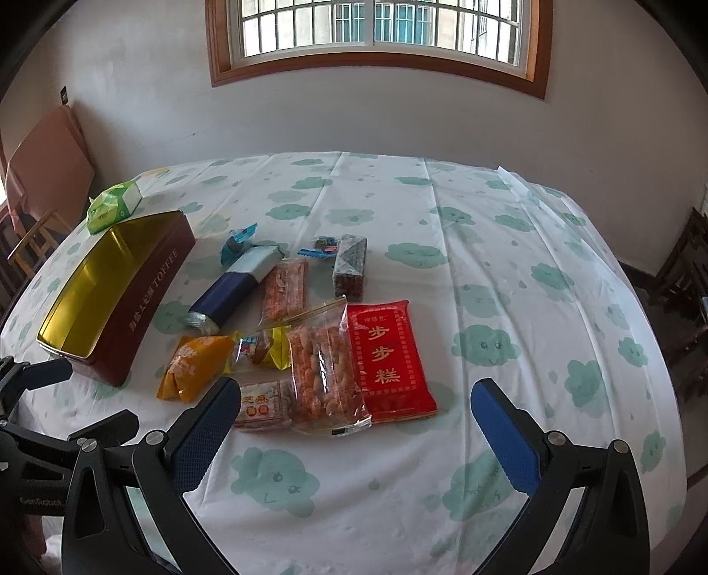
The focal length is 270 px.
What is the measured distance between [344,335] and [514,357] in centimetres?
15.5

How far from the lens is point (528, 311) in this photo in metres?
0.248

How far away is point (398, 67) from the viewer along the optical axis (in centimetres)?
79.8

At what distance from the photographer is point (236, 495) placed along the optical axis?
140 mm

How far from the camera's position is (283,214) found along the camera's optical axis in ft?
1.201

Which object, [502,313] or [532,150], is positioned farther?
[532,150]

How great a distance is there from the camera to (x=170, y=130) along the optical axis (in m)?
1.101

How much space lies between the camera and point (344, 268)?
237mm

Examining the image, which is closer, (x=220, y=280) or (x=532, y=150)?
(x=220, y=280)

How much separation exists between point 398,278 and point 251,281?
0.146 meters

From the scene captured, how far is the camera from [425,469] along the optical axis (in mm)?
157

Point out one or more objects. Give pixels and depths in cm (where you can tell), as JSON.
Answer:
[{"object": "green tissue pack", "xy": [115, 206]}, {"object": "empty dark red tin", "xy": [146, 292], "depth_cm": 23.3}, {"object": "orange bag", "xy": [190, 367], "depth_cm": 17.7}, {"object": "wooden stool", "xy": [36, 243]}, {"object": "red pack", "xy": [390, 358], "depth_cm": 20.3}, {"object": "cloud-print cloth", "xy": [487, 266], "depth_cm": 29.4}]

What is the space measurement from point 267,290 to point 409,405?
160 millimetres

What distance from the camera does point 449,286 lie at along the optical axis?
0.888 ft

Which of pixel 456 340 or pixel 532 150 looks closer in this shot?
pixel 456 340

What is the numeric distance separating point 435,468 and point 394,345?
10.0cm

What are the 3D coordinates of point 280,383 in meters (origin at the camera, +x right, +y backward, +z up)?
(-0.052, -0.179, -0.058)

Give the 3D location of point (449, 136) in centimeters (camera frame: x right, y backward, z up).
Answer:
(40.9, -97.7, 70.4)
